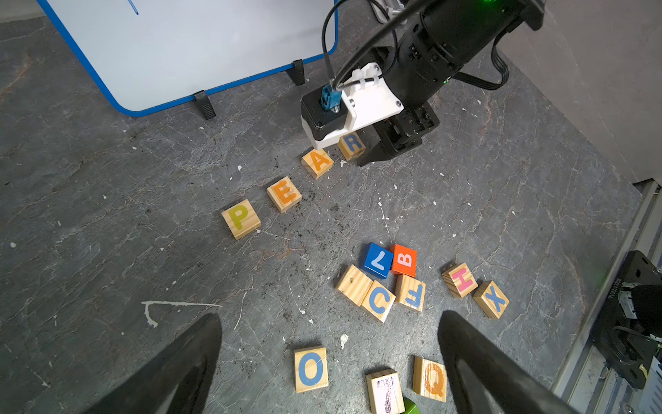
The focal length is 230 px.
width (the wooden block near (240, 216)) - 2.9 cm
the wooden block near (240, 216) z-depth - 24.6 cm
